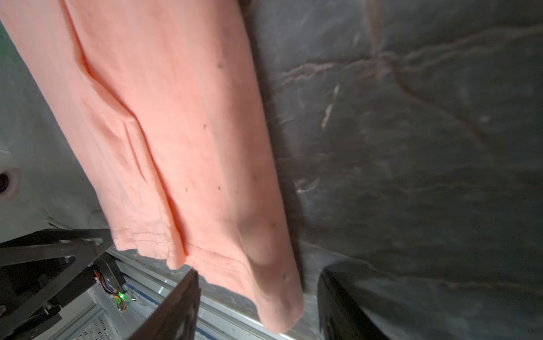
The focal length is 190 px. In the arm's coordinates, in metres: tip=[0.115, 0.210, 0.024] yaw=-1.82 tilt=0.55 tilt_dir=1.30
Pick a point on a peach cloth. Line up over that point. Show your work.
Peach cloth: pixel (142, 70)
Spot straight below the gripper: (257, 278)
Error right in the picture ≈ -0.064 m
Error up in the picture ≈ 0.087 m
Picture right, in the arm's axes = (cos(yaw), sin(yaw)) = (cos(-1.82), sin(-1.82)) = (-0.247, -0.969)
Picture up, in the arm's axes = (-sin(yaw), cos(yaw)) = (0.969, -0.247)
Move = error right * picture right + error up * picture up = -0.064 * (-0.247, -0.969) + 0.087 * (0.969, -0.247) = (0.100, 0.041) m
Goal = tip + move = (0.115, 0.210) + (0.100, 0.041) = (0.215, 0.251) m
Length of the move = sqrt(0.100^2 + 0.041^2) = 0.108 m
Already lined up (within 0.02 m)? 0.108 >= 0.02, so no
